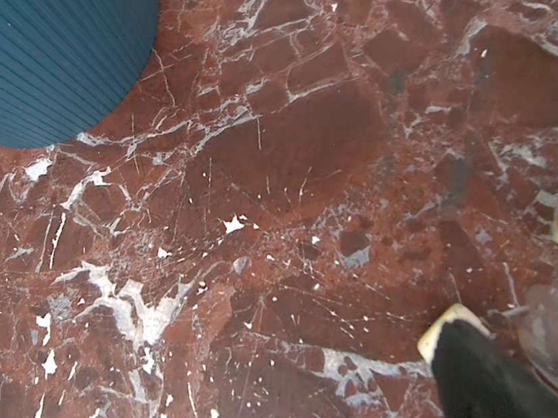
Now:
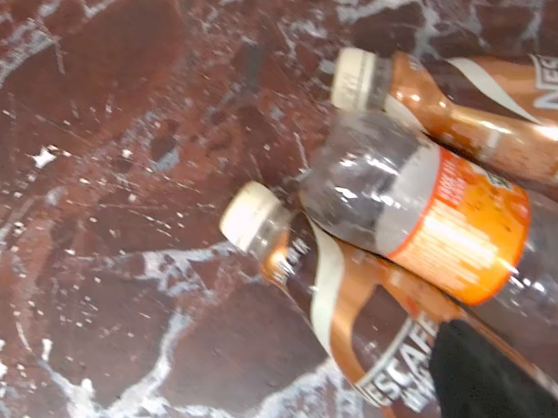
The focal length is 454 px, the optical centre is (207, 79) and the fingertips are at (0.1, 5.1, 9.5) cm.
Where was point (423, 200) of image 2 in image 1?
out of view
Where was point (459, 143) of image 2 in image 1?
out of view
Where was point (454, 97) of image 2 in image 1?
out of view
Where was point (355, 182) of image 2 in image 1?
out of view
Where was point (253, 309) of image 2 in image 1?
out of view
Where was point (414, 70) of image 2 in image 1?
out of view
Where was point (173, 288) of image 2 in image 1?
[352, 397]
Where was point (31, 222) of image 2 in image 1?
[214, 285]
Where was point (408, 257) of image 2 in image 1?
out of view
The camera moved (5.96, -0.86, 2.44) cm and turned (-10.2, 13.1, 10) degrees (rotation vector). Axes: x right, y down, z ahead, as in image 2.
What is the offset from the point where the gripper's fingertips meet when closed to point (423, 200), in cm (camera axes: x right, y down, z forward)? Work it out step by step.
Match in image 1: out of view, so can't triangulate
Depth by eye ≈ 19.9 cm
Right of the camera ≈ 9.5 cm
Down from the camera ≈ 5.0 cm
Offset = (right, down, depth) - fingertips = (9.5, 5.0, 19.9) - (0.1, 5.1, 9.5) = (9.4, -0.1, 10.4) cm
Is that point where the fingertips would close? no
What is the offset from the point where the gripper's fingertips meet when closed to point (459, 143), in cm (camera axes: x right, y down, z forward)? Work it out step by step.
Match in image 1: out of view, so can't triangulate
Depth by eye ≈ 23.0 cm
Right of the camera ≈ 12.8 cm
Down from the camera ≈ 3.0 cm
Offset = (right, down, depth) - fingertips = (12.8, 3.0, 23.0) - (0.1, 5.1, 9.5) = (12.7, -2.1, 13.5) cm
Is that point where the fingertips would close? no
